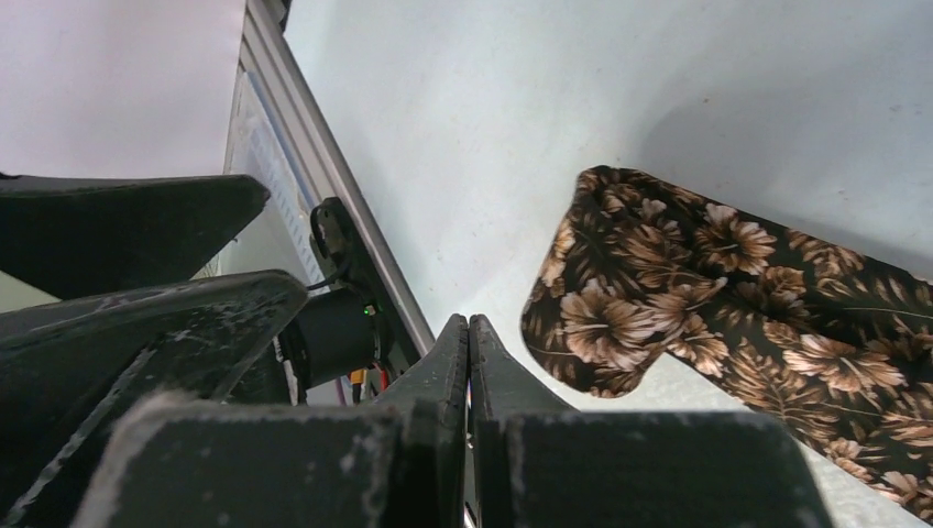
Determine how far the end effector tips are from the fabric at x=678, y=277. (Unit: inches) Number only.
2.5
